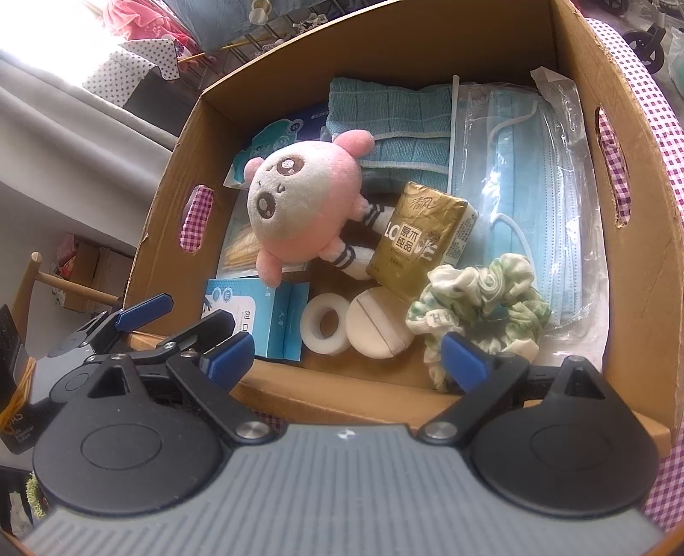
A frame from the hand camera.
The z-distance from the camera to the open cardboard box at pixel (384,56) is 23.3 cm.
The spot at (151,51) lies at roughly 113.5 cm from the camera.
The Euclidean distance from the open cardboard box at pixel (384,56) to the spot at (151,51) measures 166.2 cm.
The Euclidean distance from the tape roll at pixel (324,324) to the gold tissue pack at pixel (421,238) measures 11.1 cm.
The distance between the camera and the folded teal towel at pixel (393,119) comes out to 26.6 cm.
The gold tissue pack at pixel (421,238) lies at roughly 20.3 cm from the camera.
Looking through the camera, the spot at (595,294) is about 15.4 cm away.
